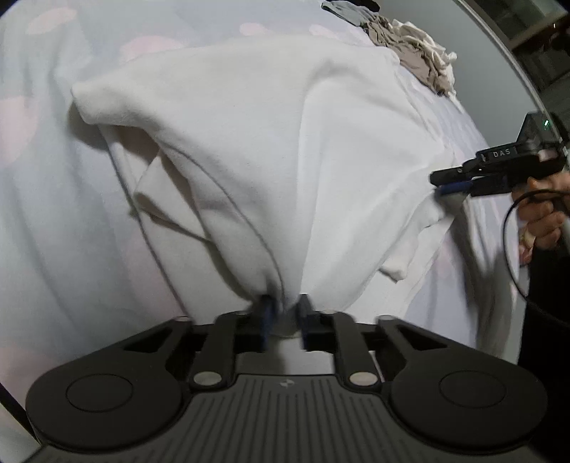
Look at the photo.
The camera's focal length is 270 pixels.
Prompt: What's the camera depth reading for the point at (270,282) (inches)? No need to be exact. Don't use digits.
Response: five inches

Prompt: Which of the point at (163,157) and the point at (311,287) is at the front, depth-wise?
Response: the point at (163,157)

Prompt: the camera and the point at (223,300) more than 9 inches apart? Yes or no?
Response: no

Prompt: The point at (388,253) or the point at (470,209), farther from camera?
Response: the point at (470,209)

